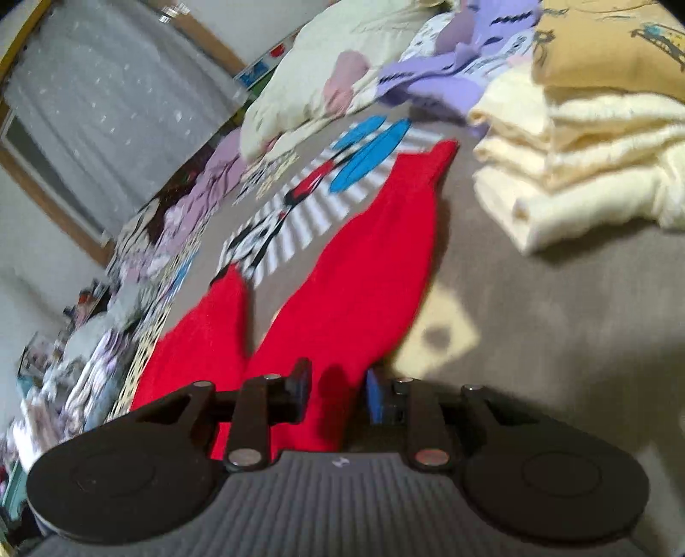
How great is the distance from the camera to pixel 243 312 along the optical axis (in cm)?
30.3

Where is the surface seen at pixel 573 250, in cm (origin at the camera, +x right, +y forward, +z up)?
(10.5, 11.4, 1.7)

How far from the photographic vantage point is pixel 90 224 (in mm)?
1569

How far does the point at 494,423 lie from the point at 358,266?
0.141 metres

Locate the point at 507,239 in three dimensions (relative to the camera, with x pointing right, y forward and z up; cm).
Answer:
(8.6, 14.6, 2.5)

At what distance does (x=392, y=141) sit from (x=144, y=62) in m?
1.640

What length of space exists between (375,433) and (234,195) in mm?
1065

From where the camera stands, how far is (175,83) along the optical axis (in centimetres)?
119.6

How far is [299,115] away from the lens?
736 millimetres

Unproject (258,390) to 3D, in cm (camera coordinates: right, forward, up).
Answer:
(-2.3, 8.7, -2.9)

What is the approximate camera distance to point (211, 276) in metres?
0.500

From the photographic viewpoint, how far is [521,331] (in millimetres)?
113

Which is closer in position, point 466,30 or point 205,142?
point 466,30

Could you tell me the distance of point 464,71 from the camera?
199mm

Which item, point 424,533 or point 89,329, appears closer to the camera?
point 424,533

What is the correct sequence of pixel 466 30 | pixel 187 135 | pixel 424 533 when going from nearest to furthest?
pixel 424 533, pixel 466 30, pixel 187 135

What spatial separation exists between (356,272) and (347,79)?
1.965 feet

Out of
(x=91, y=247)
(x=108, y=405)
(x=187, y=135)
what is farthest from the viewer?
(x=91, y=247)

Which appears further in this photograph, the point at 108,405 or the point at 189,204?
the point at 189,204

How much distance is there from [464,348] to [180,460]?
4.50 inches

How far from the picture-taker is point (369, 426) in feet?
0.404

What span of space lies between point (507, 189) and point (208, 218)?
3.754ft

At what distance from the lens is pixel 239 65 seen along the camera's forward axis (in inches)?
51.34
